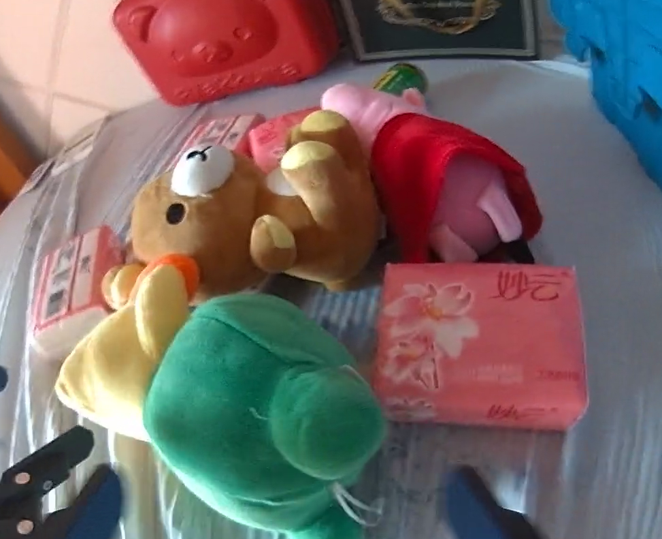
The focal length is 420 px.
The scene depth at the pink flowered tissue pack near (482, 348) is 19 cm.
From the lens, the green hood near (260, 403) is about 14 cm away.
In camera coordinates, the red dress near (412, 168) has a depth of 25 cm.
In the real scene, the red dress near (412, 168) and the pink flowered tissue pack near (482, 348) are separated by 12 cm, point to point.
